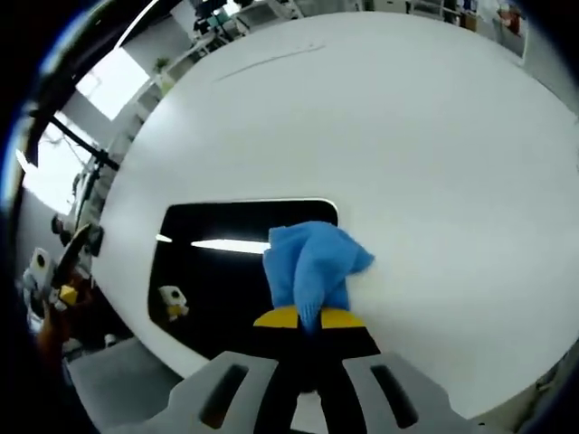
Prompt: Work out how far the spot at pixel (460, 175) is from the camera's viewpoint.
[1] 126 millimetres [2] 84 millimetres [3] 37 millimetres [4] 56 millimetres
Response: [1] 126 millimetres

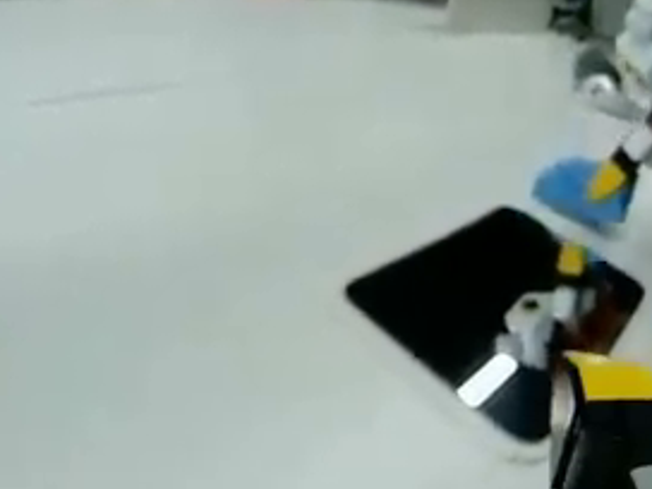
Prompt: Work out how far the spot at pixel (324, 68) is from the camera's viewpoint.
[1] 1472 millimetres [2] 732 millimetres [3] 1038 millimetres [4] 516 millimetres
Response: [2] 732 millimetres

